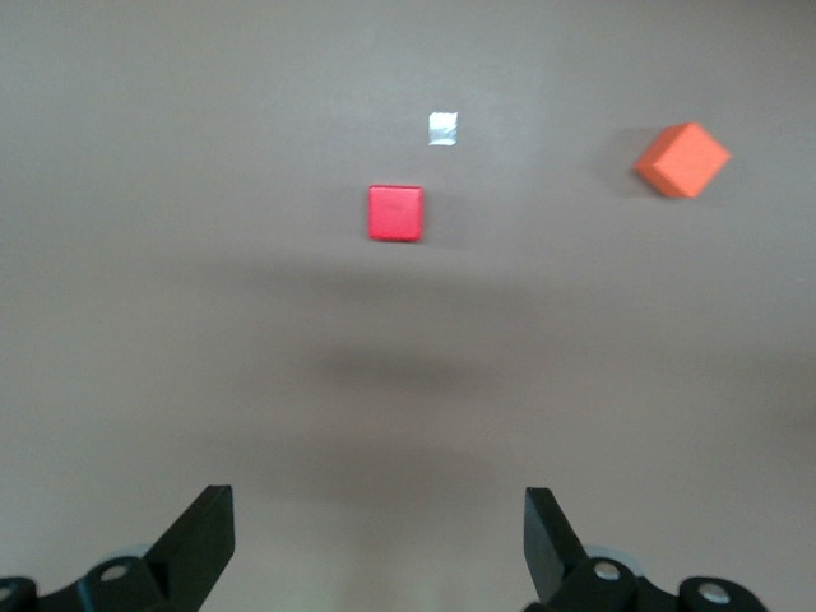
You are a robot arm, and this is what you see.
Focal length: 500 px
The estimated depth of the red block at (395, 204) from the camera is 18.1 inches.
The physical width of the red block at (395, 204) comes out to 2.0 inches.
